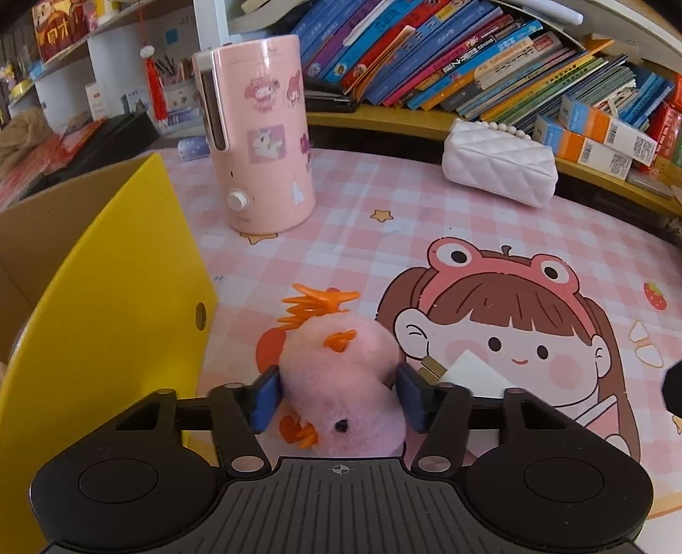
1. Locate a white quilted purse and estimate the distance from the camera (centimeters). Not visible? Then just say "missing".
(498, 166), 26.9 cm
2. At which pixel can you see the yellow cardboard box, and how far away, in centimeters? Not visible? Then just say "missing".
(111, 307), 10.2 cm
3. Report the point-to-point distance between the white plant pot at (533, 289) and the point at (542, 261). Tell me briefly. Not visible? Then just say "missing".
missing
